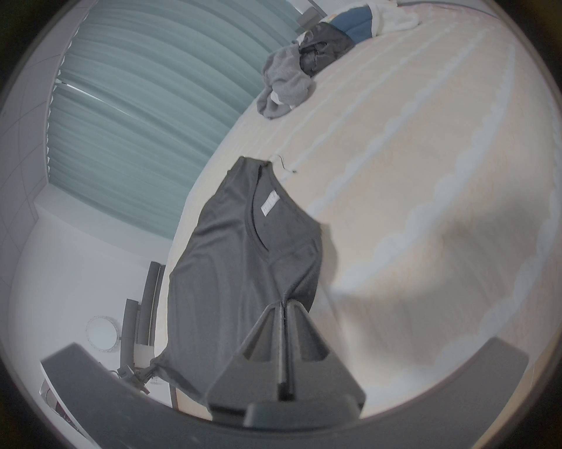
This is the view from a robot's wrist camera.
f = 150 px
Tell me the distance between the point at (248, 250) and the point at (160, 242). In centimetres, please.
267.4 centimeters
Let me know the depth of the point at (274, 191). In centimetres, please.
20.4 centimeters
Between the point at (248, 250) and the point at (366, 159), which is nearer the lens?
the point at (366, 159)
